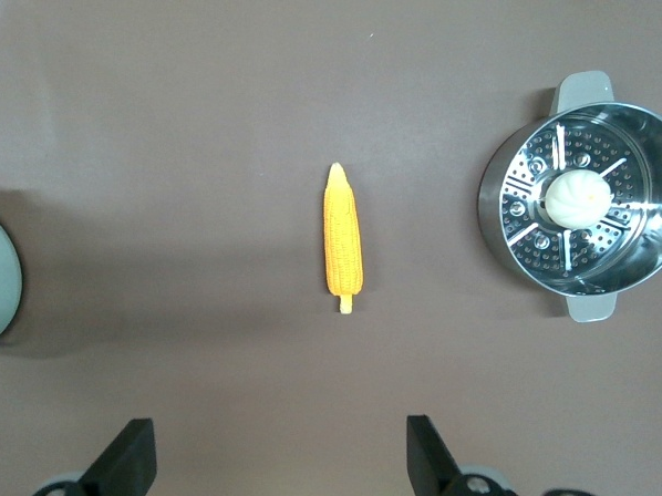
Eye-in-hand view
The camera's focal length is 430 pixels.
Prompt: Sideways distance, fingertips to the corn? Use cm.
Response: 5.7 right

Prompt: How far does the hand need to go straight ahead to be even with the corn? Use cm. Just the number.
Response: 42.0

